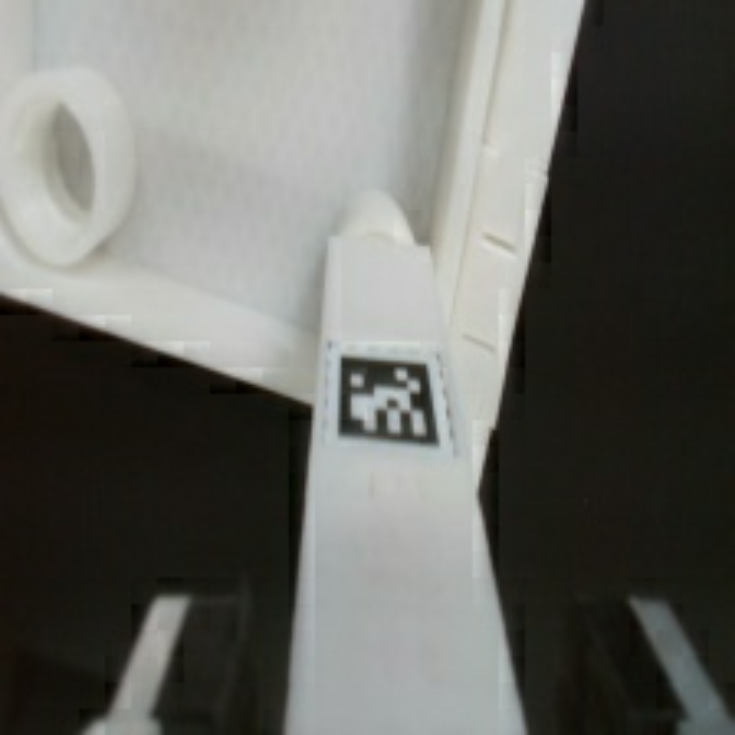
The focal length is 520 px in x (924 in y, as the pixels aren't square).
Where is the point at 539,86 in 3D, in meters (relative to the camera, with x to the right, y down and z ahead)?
(0.052, -0.048, 0.161)

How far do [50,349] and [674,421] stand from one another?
248 millimetres

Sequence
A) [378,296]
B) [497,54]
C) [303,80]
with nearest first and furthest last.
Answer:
[378,296] → [497,54] → [303,80]

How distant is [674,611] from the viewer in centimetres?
23.4

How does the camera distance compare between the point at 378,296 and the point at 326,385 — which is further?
the point at 378,296

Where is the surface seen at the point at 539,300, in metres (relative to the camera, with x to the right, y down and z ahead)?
(0.065, -0.014, 0.203)

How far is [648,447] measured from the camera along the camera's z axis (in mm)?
218

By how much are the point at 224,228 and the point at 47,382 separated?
78 mm

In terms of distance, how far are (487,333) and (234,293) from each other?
0.307 feet

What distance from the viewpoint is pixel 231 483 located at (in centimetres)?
21.1

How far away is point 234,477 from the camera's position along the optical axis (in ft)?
0.692

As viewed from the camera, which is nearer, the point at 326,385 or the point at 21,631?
the point at 326,385

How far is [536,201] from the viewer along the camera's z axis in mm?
168

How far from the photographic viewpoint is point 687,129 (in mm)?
193

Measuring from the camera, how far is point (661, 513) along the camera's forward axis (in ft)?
0.736

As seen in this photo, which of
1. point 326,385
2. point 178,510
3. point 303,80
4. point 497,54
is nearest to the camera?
point 326,385

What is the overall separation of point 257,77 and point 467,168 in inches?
2.97

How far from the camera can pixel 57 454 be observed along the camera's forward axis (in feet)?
0.674

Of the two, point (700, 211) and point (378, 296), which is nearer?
point (378, 296)

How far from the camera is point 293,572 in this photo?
221 mm

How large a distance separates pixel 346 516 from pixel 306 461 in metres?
0.124

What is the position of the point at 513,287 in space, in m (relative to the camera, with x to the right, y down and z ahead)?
(0.047, -0.014, 0.173)

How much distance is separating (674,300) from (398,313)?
13.5cm
